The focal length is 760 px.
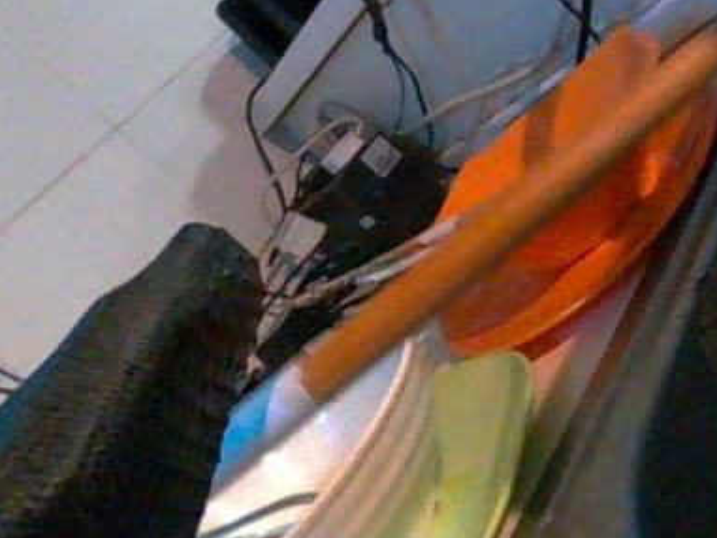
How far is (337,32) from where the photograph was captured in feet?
2.405

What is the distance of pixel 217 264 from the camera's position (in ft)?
0.305

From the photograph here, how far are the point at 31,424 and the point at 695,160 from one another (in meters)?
0.358

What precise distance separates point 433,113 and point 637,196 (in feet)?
1.257

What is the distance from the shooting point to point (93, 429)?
0.216 feet

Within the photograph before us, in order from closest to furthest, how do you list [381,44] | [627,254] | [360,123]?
1. [627,254]
2. [381,44]
3. [360,123]

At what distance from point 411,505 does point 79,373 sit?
0.855 feet

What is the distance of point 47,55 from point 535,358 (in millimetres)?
737

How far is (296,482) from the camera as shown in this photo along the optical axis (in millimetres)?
395

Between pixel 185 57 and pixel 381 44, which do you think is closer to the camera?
pixel 381 44

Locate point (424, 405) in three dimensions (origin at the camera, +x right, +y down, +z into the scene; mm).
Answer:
(28, 57, 324)

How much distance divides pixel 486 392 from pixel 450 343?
0.371 feet

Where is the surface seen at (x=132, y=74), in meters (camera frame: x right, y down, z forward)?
(-0.271, -0.235, 0.922)

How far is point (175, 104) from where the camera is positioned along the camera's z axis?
934 mm

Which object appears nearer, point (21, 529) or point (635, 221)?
point (21, 529)

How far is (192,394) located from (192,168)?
875 mm

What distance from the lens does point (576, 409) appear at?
0.315m

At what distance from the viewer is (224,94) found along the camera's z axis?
0.961 m

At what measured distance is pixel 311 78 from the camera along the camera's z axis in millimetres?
826

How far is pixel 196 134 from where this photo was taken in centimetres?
93.7

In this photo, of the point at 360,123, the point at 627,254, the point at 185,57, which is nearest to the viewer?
the point at 627,254

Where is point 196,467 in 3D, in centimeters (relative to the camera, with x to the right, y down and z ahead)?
(-1.7, 2.1, 8.3)

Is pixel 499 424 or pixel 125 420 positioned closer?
pixel 125 420
